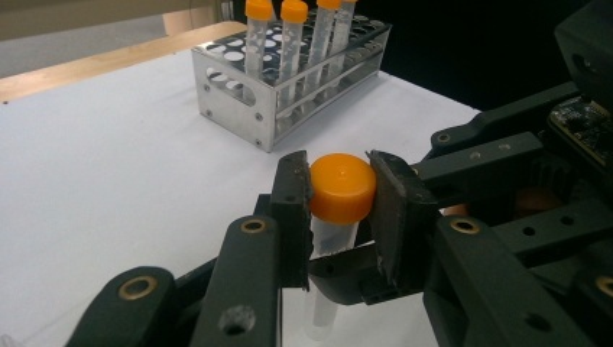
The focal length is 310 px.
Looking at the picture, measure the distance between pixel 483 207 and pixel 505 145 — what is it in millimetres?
31

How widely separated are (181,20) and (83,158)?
2.024 meters

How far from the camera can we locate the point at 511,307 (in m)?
0.049

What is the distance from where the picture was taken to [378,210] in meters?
0.092

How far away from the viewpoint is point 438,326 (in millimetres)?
71

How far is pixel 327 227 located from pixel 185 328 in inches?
1.99

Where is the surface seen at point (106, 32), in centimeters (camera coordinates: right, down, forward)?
(-132.1, -93.3, 205.7)

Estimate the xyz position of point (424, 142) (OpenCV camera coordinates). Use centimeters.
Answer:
(13.2, -3.5, 35.1)

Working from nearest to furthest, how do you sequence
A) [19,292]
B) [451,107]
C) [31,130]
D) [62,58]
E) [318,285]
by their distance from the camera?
[318,285]
[19,292]
[31,130]
[451,107]
[62,58]

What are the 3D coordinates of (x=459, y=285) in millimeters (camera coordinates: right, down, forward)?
(29, 21, 59)

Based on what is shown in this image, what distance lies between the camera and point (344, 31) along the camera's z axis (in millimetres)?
332

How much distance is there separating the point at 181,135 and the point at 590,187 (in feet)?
1.024

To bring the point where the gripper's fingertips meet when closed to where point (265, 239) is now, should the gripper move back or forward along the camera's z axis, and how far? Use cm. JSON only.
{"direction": "back", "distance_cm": 4.4}

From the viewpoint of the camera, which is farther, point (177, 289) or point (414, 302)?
point (414, 302)

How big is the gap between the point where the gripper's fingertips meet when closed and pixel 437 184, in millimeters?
46

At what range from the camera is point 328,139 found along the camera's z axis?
337mm

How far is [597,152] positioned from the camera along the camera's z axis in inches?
3.70

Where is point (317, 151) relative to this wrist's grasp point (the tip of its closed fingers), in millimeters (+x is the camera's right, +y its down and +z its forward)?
(2, -25, 211)

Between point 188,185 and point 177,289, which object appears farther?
point 188,185

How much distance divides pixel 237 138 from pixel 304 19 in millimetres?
132

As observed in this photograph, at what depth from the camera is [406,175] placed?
0.088 metres

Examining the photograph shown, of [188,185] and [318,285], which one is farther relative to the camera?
[188,185]

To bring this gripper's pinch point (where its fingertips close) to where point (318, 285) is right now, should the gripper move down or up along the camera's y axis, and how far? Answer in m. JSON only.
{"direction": "down", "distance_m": 0.037}

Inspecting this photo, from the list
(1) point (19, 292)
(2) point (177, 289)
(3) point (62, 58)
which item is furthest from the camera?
(3) point (62, 58)

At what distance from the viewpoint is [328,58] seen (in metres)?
0.320

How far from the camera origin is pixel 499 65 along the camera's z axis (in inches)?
31.81

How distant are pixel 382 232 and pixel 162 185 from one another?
0.229 metres
